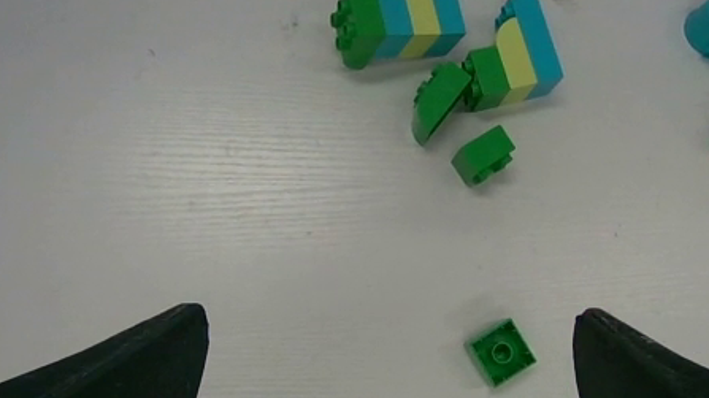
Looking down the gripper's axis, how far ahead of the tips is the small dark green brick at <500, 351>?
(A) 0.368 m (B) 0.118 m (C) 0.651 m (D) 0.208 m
(B)
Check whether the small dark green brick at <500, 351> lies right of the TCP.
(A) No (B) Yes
(B)
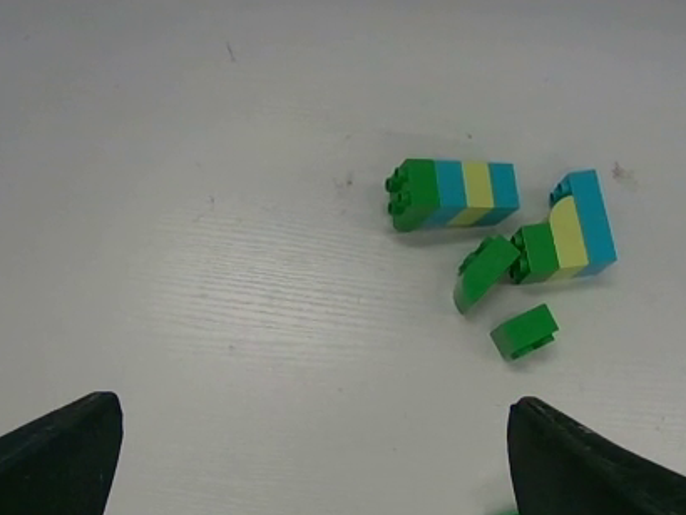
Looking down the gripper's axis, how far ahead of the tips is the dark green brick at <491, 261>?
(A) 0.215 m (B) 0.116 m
(A)
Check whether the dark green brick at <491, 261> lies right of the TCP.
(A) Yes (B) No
(A)
